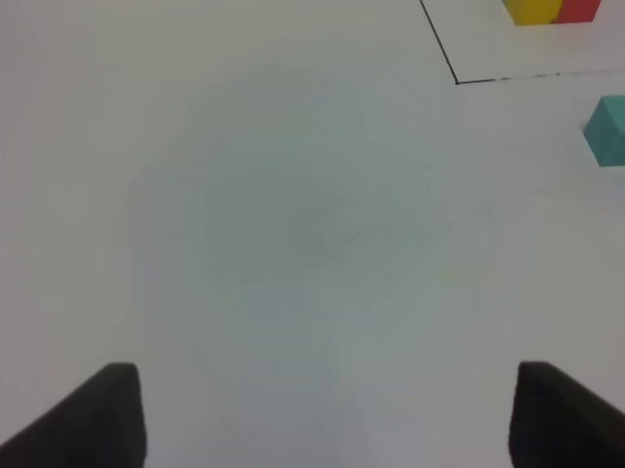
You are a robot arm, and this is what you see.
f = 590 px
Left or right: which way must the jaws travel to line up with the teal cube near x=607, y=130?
right
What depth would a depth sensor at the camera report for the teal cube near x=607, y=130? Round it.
46 centimetres
